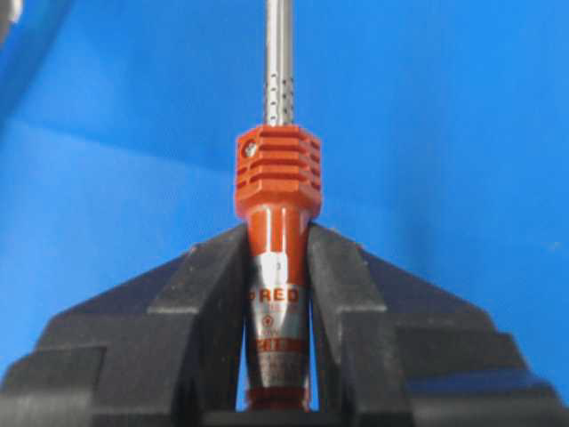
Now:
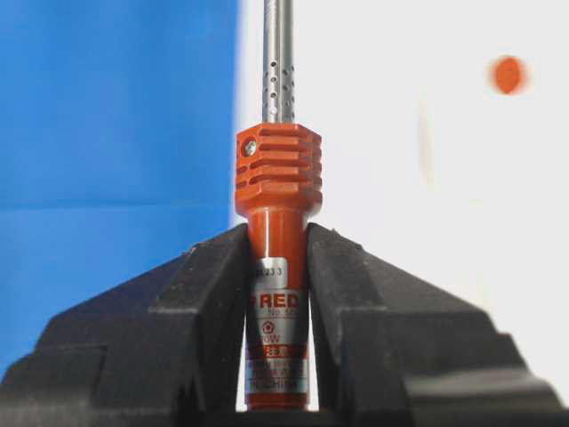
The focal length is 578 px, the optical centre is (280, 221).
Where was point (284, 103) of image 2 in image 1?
moved
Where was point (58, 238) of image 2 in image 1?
[406, 219]
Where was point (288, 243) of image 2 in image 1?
moved
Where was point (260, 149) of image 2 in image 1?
moved
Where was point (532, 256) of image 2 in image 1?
out of view
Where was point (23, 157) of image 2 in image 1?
[384, 125]
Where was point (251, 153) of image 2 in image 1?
moved
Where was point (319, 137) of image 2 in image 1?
moved
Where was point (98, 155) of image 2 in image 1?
[471, 143]
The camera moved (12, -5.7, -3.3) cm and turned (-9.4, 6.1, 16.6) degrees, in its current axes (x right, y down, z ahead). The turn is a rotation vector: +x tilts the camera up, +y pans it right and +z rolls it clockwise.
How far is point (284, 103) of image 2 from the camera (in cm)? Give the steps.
In image 1: it moved, so can't triangulate
Depth ≈ 15.5 cm
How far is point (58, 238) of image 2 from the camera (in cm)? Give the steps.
In image 1: (406, 219)
Lens distortion: small
Without the rotation = (406, 219) rotated by (9.4, -6.1, -16.6) degrees = (326, 98)
Parallax in x = 326 - 58 = 268 px
Pixels from centre = 326 - 280 = 46 px
Depth = (focal length × move right - pixels from centre × move ahead) / parallax = (578 × 12 - 46 × (-3.3)) / 268 = (6936 - (-151.8)) / 268 = 7087.8 / 268 = 26.4 cm
